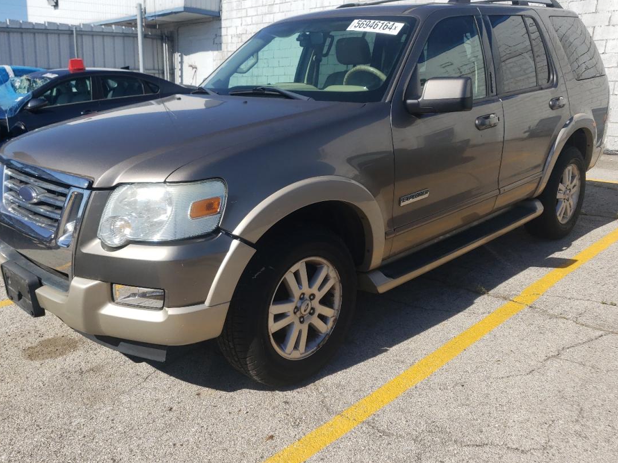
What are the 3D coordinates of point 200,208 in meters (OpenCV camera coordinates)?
(-0.45, -0.10, 2.40)

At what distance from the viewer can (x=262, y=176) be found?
8.42ft

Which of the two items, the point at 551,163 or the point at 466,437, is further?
the point at 551,163

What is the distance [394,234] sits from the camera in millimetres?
3288

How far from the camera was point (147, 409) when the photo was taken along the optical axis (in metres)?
2.80

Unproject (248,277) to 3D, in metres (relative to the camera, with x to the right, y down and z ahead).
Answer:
(-0.27, 0.21, 2.60)

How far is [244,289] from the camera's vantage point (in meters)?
2.59

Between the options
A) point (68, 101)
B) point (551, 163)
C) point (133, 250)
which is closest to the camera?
point (133, 250)

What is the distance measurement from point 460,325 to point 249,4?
14.7 metres

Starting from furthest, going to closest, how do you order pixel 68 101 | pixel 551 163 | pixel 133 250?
pixel 68 101, pixel 551 163, pixel 133 250

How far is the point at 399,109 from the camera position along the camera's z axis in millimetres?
3213

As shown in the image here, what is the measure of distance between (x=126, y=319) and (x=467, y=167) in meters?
2.31

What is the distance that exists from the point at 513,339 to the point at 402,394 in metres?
0.97

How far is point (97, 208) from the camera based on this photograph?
2422 mm

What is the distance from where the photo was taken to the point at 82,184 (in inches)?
97.3

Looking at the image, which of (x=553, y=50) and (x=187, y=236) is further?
(x=553, y=50)

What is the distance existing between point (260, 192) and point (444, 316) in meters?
1.84

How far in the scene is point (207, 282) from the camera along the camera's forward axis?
2430 mm

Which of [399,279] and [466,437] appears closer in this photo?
[466,437]

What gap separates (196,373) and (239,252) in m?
0.99

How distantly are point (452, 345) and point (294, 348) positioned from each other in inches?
41.0

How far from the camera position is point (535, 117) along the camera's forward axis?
4370mm

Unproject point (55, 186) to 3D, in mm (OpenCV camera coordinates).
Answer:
(-1157, -205, 2633)
